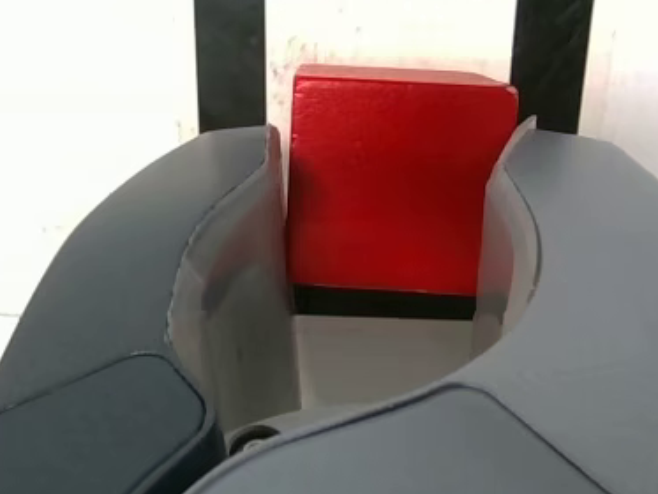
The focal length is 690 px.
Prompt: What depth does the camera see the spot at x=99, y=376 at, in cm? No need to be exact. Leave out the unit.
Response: 7

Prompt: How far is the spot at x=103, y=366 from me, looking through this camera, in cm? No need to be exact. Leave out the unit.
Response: 7

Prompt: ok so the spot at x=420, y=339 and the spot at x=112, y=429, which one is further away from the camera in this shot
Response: spot at x=420, y=339

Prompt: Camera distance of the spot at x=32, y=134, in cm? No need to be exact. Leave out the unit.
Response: 18

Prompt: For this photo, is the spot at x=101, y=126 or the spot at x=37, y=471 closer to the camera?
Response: spot at x=37, y=471

